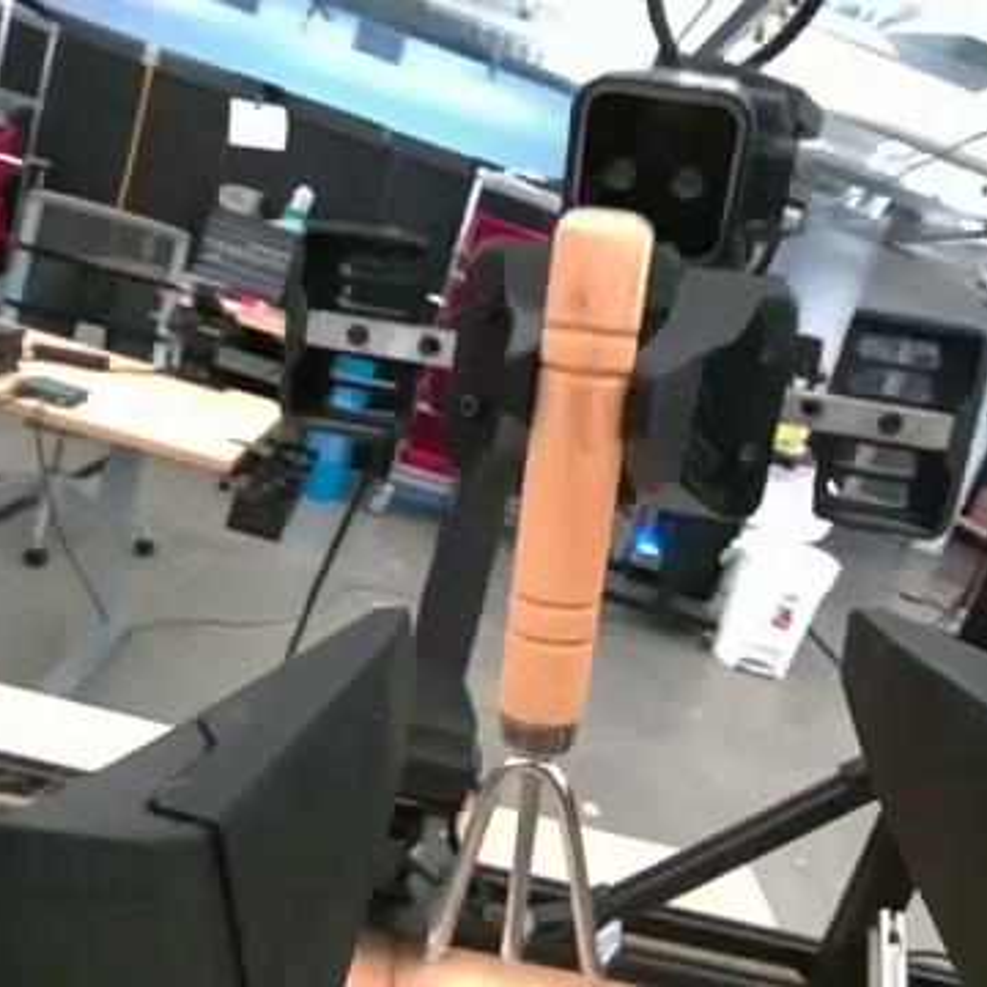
Given the gripper's current pointing direction, how far ahead of the fingertips is the wooden handle seen at (593,311)? -> 5.8 cm
to point at the wooden handle seen at (593,311) how must the gripper move in left right and up down -> 0.4 cm left, 3.4 cm up
